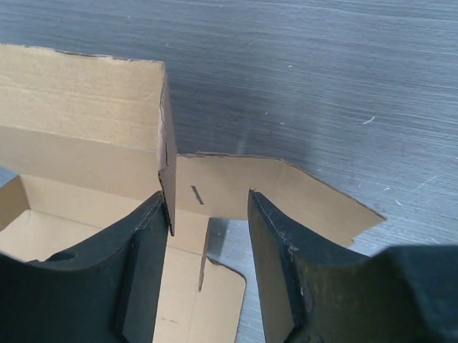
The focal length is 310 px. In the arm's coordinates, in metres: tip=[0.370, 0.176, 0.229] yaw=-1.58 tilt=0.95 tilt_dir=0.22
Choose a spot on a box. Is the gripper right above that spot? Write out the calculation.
Box: at (78, 123)
Going straight down, the gripper lands at: (263, 180)
Gap right in the picture ~ -0.073 m
Gap up in the picture ~ 0.038 m
Picture right, in the arm's axes = (cos(yaw), sin(yaw)) = (cos(-1.58), sin(-1.58)) = (-0.009, -1.000)
Picture up, in the arm's axes = (-sin(yaw), cos(yaw)) = (1.000, -0.009)
Move = gap right * picture right + gap up * picture up = -0.073 * (-0.009, -1.000) + 0.038 * (1.000, -0.009) = (0.039, 0.073) m
Target = tip + move = (0.370, 0.176) + (0.039, 0.073) = (0.409, 0.249) m
Length of the move = sqrt(0.039**2 + 0.073**2) = 0.083 m
Lined up (within 0.02 m)? 0.083 >= 0.02, so no
